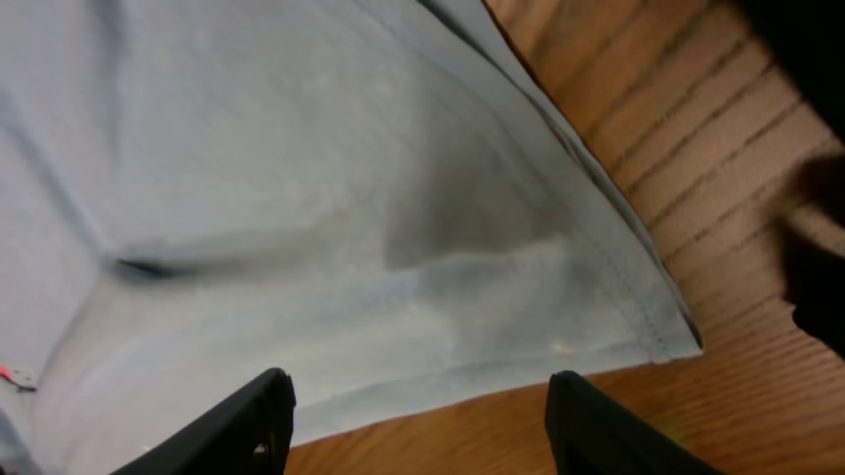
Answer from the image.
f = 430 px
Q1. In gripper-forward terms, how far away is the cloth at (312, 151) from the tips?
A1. 64 mm

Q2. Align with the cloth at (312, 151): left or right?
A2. left

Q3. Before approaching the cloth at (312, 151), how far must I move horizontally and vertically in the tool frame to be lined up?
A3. left by 34 mm, then up by 39 mm

